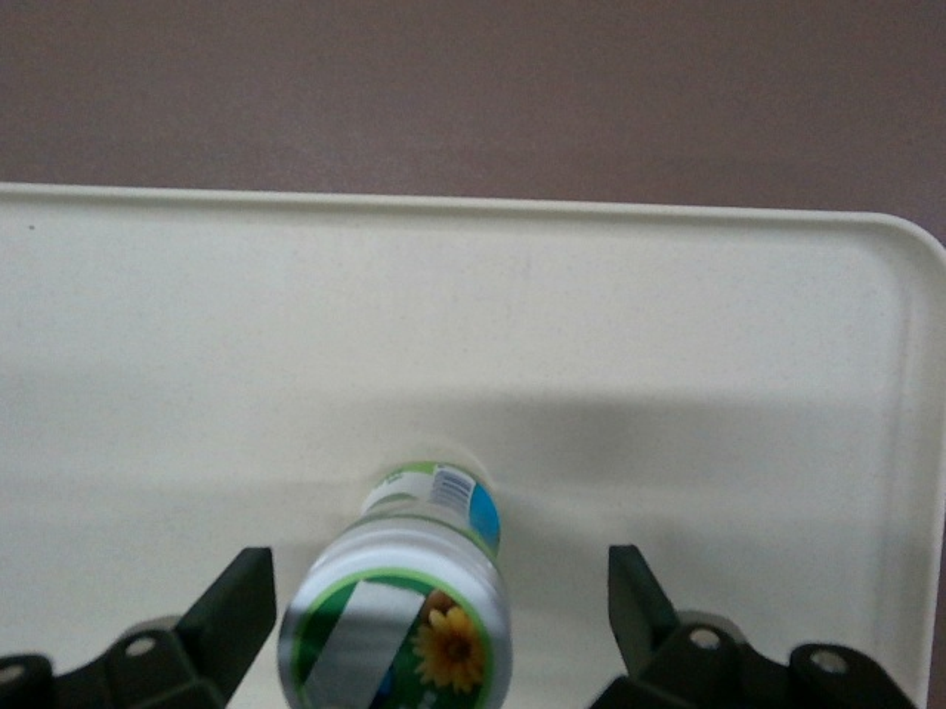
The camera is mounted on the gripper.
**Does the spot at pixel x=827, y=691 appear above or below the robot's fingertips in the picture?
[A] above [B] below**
[B] below

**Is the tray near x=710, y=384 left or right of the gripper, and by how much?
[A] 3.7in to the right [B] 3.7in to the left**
[A] 3.7in to the right

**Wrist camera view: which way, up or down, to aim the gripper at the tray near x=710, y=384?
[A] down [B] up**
[B] up

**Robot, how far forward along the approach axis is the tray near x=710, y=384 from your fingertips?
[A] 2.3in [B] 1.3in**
[A] 2.3in

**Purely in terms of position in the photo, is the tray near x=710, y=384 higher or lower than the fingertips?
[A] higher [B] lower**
[A] higher

